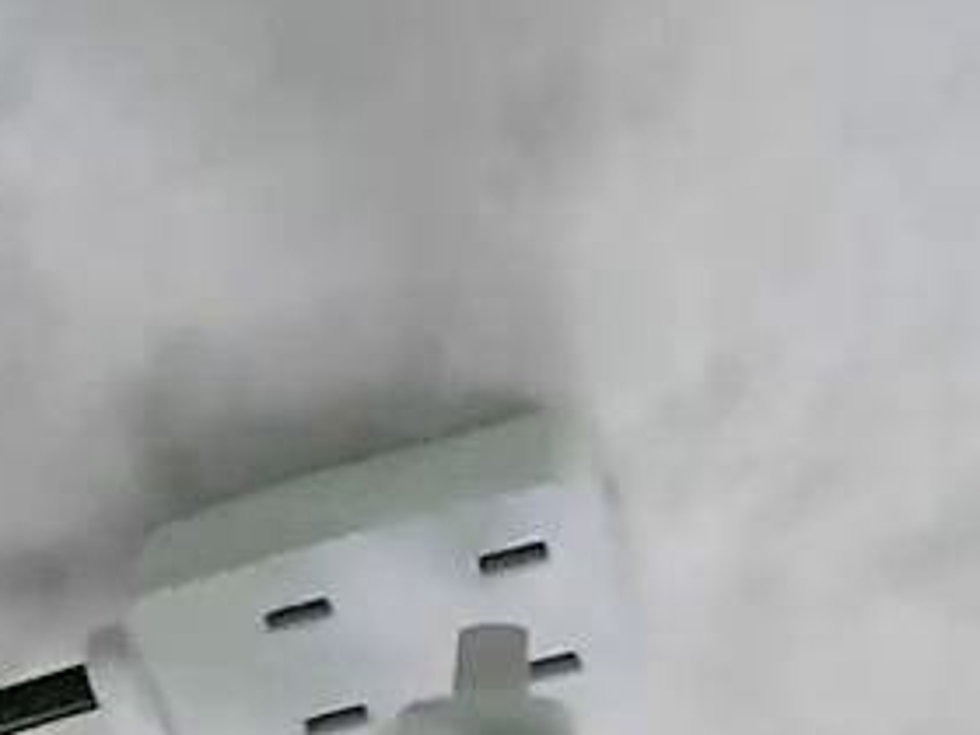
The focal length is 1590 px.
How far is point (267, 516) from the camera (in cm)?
16.3
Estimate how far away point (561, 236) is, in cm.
14.9
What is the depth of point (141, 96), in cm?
14.6
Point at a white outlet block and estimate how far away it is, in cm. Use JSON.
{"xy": [383, 540], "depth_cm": 15.8}
